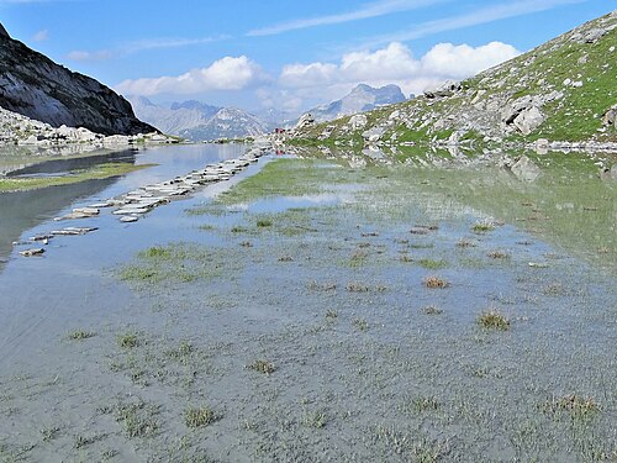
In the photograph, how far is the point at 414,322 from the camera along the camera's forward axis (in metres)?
17.0

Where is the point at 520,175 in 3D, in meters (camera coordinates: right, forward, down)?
(23.26, 63.47, -6.12)

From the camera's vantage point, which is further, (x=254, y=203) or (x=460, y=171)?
(x=460, y=171)

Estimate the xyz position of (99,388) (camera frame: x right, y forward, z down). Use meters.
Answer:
(-4.65, 12.24, 3.48)

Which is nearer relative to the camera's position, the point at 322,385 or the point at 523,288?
the point at 322,385

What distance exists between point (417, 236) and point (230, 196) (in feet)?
68.8

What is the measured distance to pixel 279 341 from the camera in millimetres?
15394

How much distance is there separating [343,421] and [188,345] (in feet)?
17.7

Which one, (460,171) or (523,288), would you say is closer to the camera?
(523,288)

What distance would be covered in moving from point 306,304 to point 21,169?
6632 centimetres

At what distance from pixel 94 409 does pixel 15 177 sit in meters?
58.0

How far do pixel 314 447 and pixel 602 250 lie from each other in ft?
70.1

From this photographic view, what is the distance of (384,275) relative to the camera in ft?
73.2

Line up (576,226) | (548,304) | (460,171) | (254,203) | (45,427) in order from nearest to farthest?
(45,427), (548,304), (576,226), (254,203), (460,171)

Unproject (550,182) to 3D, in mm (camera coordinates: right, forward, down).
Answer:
(23524, 56190, -4802)

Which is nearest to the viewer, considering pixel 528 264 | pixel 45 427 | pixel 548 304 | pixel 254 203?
pixel 45 427

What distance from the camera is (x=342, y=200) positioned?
44361 mm

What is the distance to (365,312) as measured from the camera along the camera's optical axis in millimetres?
17858

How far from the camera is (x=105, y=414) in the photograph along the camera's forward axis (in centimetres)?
1110

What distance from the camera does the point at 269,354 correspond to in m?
14.5

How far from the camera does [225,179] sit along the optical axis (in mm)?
63795

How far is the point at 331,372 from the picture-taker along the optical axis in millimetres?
13478

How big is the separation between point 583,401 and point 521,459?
2911 mm
